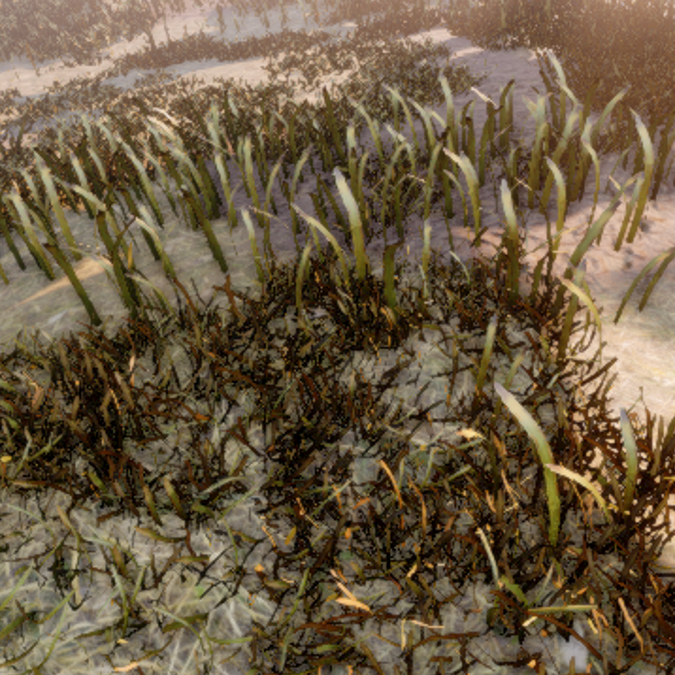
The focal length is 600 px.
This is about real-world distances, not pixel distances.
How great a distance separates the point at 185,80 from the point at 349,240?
12.8 meters

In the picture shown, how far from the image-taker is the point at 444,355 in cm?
437

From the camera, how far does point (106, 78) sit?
1951cm

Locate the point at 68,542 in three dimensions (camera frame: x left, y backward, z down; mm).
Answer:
(1428, -3428, 1095)

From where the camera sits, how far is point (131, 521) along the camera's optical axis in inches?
135

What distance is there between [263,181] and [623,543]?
6.08 meters

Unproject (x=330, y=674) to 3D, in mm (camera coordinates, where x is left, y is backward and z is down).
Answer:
(16, -2907, 1574)

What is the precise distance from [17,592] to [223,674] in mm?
1148

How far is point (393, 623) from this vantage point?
113 inches

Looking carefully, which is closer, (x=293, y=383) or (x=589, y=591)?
(x=589, y=591)

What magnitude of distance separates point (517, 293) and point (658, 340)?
43.2 inches

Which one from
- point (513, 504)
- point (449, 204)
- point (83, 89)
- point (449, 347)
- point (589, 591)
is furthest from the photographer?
point (83, 89)

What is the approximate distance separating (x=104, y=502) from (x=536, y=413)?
2633mm

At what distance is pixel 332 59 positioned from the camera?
15.5 m

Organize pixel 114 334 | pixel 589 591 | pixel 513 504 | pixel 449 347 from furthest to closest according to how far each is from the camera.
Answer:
1. pixel 114 334
2. pixel 449 347
3. pixel 513 504
4. pixel 589 591

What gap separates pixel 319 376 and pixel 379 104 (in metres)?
7.65

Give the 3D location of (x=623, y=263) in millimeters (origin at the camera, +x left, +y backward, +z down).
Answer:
(-2499, -5040, -652)

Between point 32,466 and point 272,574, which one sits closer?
point 272,574

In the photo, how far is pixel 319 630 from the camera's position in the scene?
114 inches

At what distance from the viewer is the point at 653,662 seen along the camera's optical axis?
2.35 m

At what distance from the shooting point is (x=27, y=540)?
3367mm

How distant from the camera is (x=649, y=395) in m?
3.93

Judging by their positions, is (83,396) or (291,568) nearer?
(291,568)
